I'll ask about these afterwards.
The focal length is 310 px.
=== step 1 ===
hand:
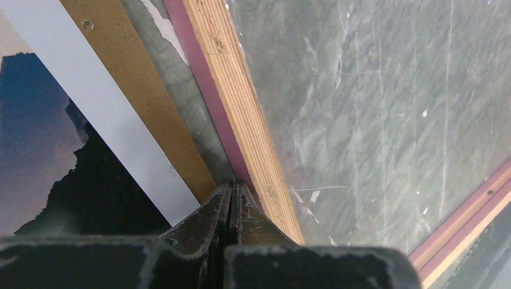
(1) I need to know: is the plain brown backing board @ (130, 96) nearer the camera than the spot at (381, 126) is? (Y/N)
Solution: Y
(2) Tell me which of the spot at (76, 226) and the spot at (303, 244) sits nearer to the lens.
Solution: the spot at (76, 226)
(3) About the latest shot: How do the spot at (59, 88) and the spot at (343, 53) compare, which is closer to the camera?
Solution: the spot at (59, 88)
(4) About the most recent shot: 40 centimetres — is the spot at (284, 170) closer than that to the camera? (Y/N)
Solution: Y
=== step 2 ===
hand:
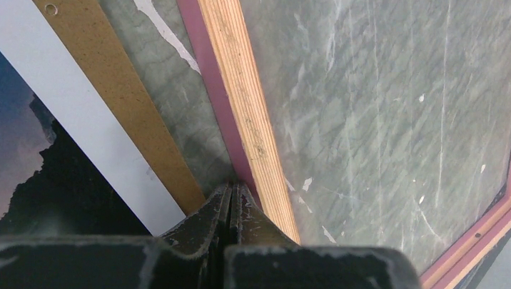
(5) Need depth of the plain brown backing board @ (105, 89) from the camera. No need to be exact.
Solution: approximately 11 centimetres
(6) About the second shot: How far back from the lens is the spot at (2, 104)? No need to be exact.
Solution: approximately 9 centimetres
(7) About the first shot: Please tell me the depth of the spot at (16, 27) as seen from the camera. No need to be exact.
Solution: approximately 9 centimetres
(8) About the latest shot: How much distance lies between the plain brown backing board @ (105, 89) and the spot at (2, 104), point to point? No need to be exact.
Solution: approximately 3 centimetres
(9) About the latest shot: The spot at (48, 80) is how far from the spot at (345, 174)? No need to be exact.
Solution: approximately 17 centimetres
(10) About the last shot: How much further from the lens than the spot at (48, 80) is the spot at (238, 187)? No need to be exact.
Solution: approximately 3 centimetres
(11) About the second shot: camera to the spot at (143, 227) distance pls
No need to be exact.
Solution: approximately 13 centimetres
